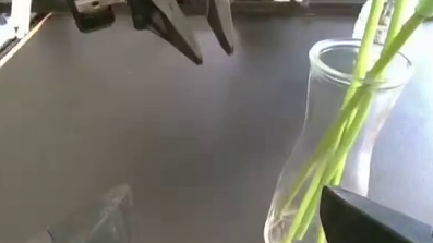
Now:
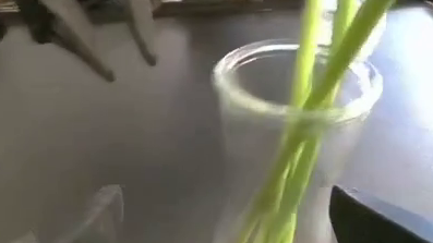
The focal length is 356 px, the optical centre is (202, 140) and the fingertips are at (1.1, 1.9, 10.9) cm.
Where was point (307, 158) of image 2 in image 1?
[360, 114]
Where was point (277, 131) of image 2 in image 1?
[343, 93]
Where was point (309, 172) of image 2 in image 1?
[360, 126]
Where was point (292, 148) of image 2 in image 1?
[351, 107]
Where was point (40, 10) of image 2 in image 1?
[148, 6]
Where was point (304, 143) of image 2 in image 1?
[360, 103]
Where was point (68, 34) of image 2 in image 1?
[164, 24]
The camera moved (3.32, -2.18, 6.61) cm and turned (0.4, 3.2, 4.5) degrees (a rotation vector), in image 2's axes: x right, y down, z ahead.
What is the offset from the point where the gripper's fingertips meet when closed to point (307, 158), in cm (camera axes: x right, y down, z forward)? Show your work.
Same point in image 1: (360, 114)
Lens distortion: small
Corrected for the turn = (360, 114) rotated by (-0.4, -3.2, -4.5) degrees = (334, 106)
Shift in y = 106 - 158 = -52 px
Pixels from centre = 106 - 140 = -34 px
Depth = (focal length · move down - pixels from centre · move ahead) / shift = (356 · (-2.18) - (-34) · 6.61) / (-52) = (-776.08 - (-224.74)) / (-52) = -551.34 / (-52) = 10.6 cm
Right of the camera = (x - centre x) · depth / focal length = (307 - 202) · 10.6 / 356 = 3.1 cm
Down from the camera = (y - centre y) · depth / focal length = (158 - 140) · 10.6 / 356 = 0.5 cm
From the fingertips = (right, down, depth) - fingertips = (3.1, 0.5, 10.6) - (1.1, 1.9, 10.9) = (2.0, -1.4, -0.3) cm
Is that point where the fingertips would close? maybe
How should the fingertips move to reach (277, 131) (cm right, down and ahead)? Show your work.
Same point in image 1: (343, 93)
Lens distortion: small
Corrected for the turn = (343, 93) rotated by (-0.4, -3.2, -4.5) degrees = (316, 87)
Shift in y = 87 - 131 = -44 px
Pixels from centre = 87 - 140 = -53 px
Depth = (focal length · move down - pixels from centre · move ahead) / shift = (356 · (-2.18) - (-53) · 6.61) / (-44) = (-776.08 - (-350.33)) / (-44) = -425.75 / (-44) = 9.7 cm
Right of the camera = (x - centre x) · depth / focal length = (277 - 202) · 9.7 / 356 = 2.0 cm
Down from the camera = (y - centre y) · depth / focal length = (131 - 140) · 9.7 / 356 = -0.2 cm
From the fingertips = (right, down, depth) - fingertips = (2.0, -0.2, 9.7) - (1.1, 1.9, 10.9) = (0.9, -2.1, -1.2) cm
Is that point where the fingertips would close? no
